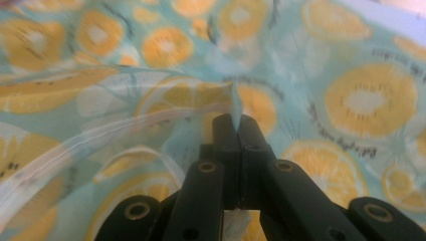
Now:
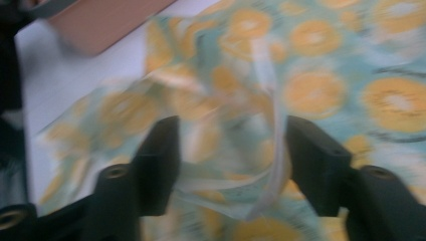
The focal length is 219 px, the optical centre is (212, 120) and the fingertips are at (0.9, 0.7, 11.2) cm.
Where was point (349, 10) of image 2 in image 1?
[201, 16]
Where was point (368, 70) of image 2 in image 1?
[218, 79]
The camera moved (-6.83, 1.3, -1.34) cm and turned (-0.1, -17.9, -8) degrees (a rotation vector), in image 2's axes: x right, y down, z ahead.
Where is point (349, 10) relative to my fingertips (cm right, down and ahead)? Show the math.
Same point in image 1: (201, 16)
Lens distortion: small
Without the rotation = (201, 16) rotated by (0.1, 17.9, 8) degrees = (286, 15)
Parallax in x = 286 - 349 = -63 px
Pixels from centre = 286 - 212 = 74 px
Depth = (focal length * move right - pixels from centre * move ahead) / parallax = (219 * (-6.83) - 74 * (-1.34)) / (-63) = (-1495.77 - (-99.16)) / (-63) = -1396.61 / (-63) = 22.2 cm
Right of the camera ≈ 14.0 cm
Down from the camera ≈ -11.3 cm
From the fingertips = (right, down, depth) - fingertips = (14.0, -11.3, 22.2) - (0.9, 0.7, 11.2) = (13.1, -12.0, 11.0) cm
If I closed now, would that point be between the fingertips? no
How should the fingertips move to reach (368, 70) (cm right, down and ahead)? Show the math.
Same point in image 1: (218, 79)
Lens distortion: small
Without the rotation = (218, 79) rotated by (0.1, 17.9, 8) degrees = (295, 82)
Parallax in x = 295 - 368 = -73 px
Pixels from centre = 295 - 212 = 83 px
Depth = (focal length * move right - pixels from centre * move ahead) / parallax = (219 * (-6.83) - 83 * (-1.34)) / (-73) = (-1495.77 - (-111.22)) / (-73) = -1384.55 / (-73) = 19.0 cm
Right of the camera = (x - centre x) * depth / focal length = (368 - 212) * 19.0 / 219 = 13.5 cm
Down from the camera = (y - centre y) * depth / focal length = (70 - 120) * 19.0 / 219 = -4.3 cm
From the fingertips = (right, down, depth) - fingertips = (13.5, -4.3, 19.0) - (0.9, 0.7, 11.2) = (12.6, -5.0, 7.8) cm
If I closed now, would that point be between the fingertips? no
